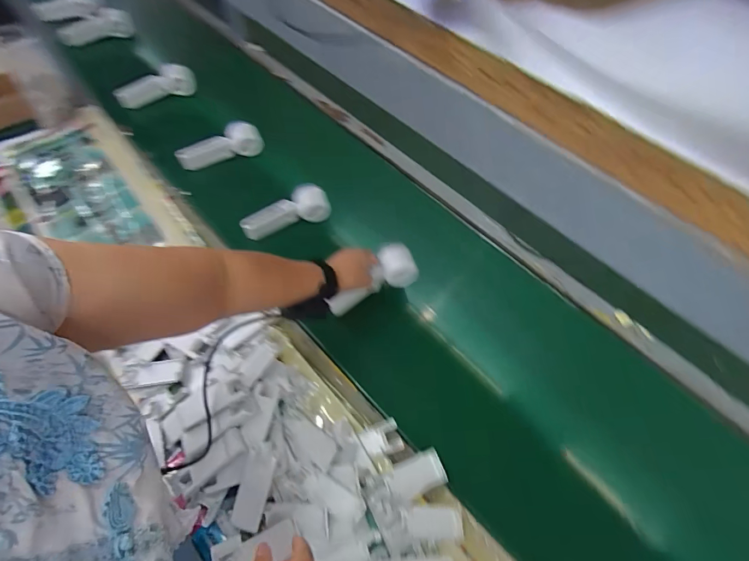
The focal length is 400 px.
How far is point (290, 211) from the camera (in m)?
0.768
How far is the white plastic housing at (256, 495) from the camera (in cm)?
52.8
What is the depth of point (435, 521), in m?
0.522
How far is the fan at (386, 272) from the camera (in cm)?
67.4
